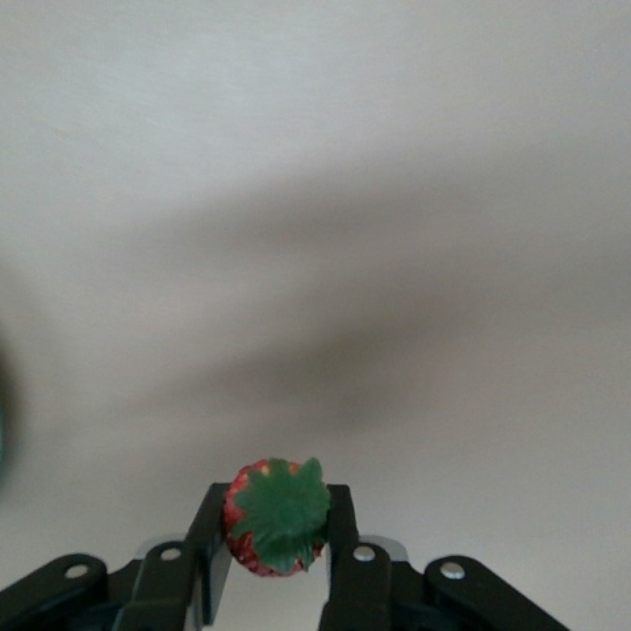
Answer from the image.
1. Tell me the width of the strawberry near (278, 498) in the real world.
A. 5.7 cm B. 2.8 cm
B
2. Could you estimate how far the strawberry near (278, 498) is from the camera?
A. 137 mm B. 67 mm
A
